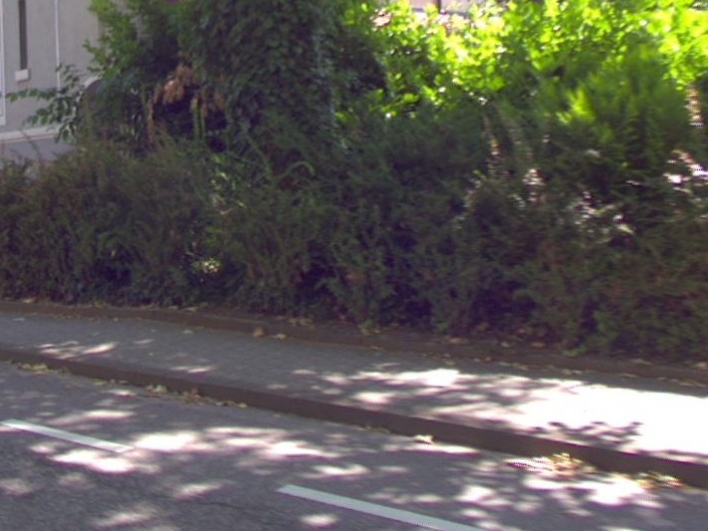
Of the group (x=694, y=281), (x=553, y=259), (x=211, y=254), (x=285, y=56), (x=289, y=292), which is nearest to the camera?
(x=694, y=281)

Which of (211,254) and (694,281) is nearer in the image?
(694,281)

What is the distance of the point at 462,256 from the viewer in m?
8.06

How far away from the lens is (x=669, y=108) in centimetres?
769

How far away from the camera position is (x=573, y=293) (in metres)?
7.35

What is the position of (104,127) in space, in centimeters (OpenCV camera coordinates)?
(-314, -168, 1237)

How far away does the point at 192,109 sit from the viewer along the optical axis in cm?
1265

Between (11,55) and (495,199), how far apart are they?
449 inches

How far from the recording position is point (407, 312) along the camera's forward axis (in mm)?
7989

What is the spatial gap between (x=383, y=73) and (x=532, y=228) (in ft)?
18.8

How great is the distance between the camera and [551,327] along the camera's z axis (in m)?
7.93

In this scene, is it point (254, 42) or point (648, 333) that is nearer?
point (648, 333)

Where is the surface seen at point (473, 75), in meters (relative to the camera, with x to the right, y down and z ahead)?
(1.34, -2.13, 11.96)

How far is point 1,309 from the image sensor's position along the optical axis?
9646mm

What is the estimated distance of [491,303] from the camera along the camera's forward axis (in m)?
8.09

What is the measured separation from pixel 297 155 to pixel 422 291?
1.89 metres

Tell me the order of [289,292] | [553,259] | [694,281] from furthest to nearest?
[289,292] > [553,259] > [694,281]

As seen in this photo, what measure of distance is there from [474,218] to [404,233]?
648 mm

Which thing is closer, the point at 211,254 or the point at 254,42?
the point at 254,42

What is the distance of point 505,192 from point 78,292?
428 centimetres

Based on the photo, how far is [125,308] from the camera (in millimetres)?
9268

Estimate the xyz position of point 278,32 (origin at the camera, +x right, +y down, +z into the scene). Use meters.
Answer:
(-0.66, -2.02, 8.90)

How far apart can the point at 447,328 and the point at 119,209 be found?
3.44 m
